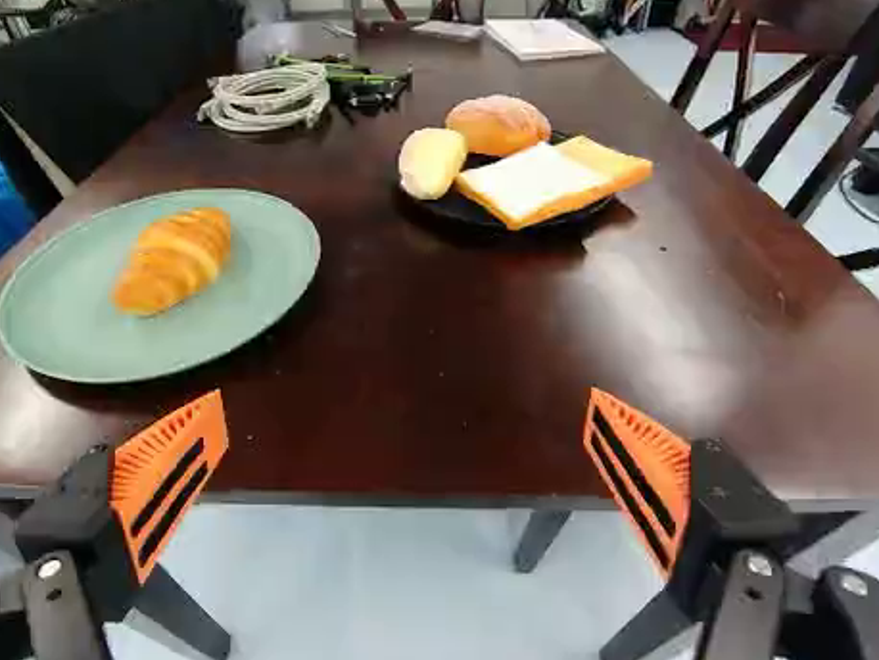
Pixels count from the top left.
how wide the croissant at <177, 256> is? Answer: 6.8 cm
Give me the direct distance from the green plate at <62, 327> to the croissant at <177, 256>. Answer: 10.0 cm
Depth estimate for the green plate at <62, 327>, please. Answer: 35.2 cm
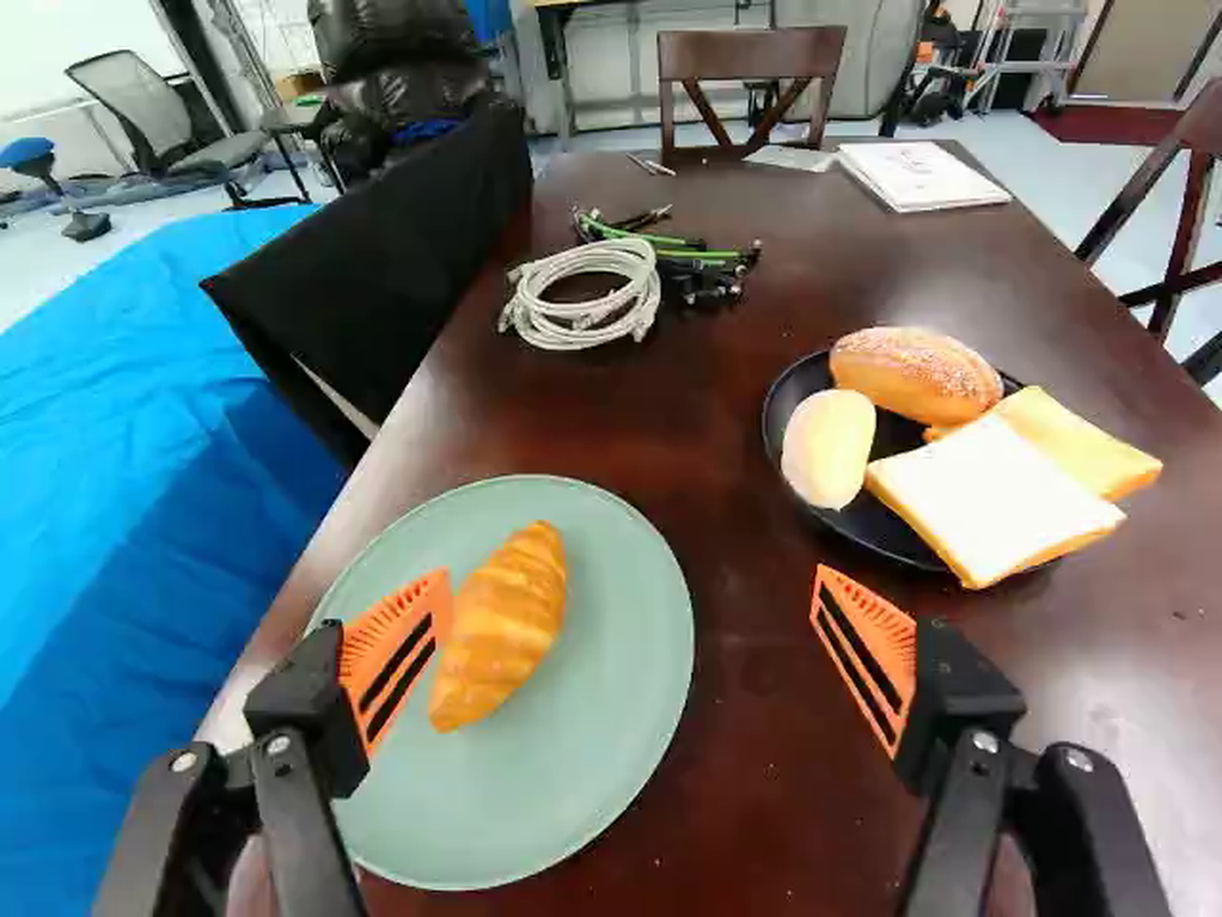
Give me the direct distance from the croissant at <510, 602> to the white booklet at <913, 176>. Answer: 90.5 cm
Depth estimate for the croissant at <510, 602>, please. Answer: 27.9 cm
